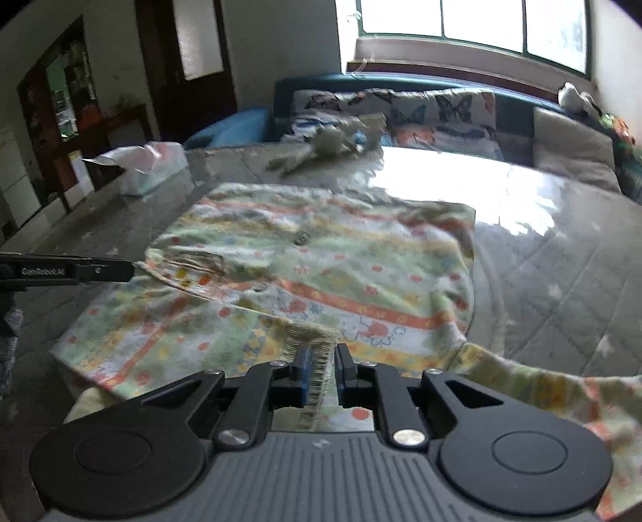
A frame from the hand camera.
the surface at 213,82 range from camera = 187.0 cm
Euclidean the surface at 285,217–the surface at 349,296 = 13.9 cm
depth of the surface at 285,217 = 32.8 cm
